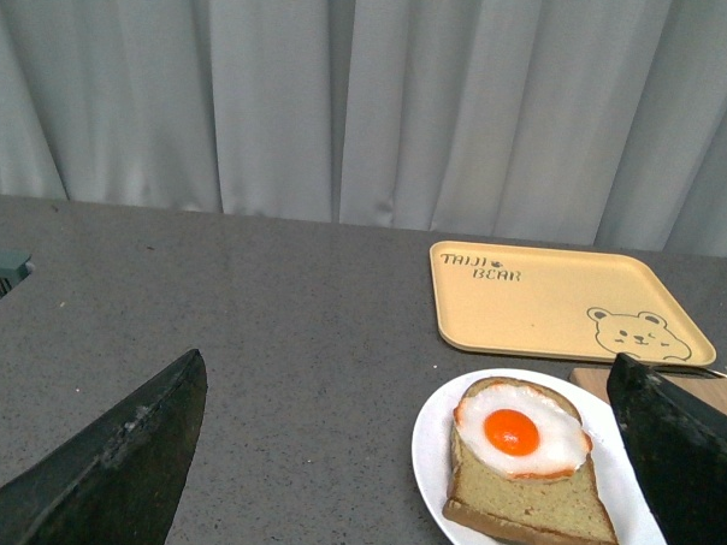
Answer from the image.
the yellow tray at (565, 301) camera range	0.611 m
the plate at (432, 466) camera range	0.364 m
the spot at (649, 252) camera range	0.749 m
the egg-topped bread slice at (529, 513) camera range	0.319 m
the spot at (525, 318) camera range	0.573 m
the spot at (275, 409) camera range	0.434 m
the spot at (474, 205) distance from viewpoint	0.718 m
